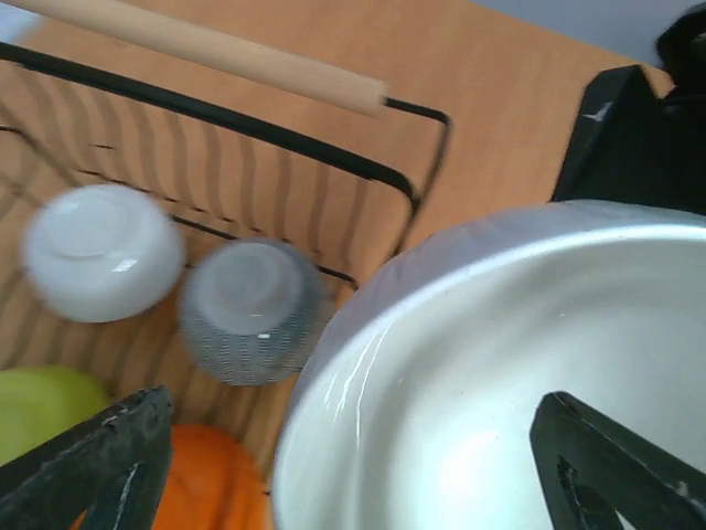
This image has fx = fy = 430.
The white bowl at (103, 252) appears at a camera distance of 29.6 cm.
Relative to the end effector, the white bowl falls on the left.
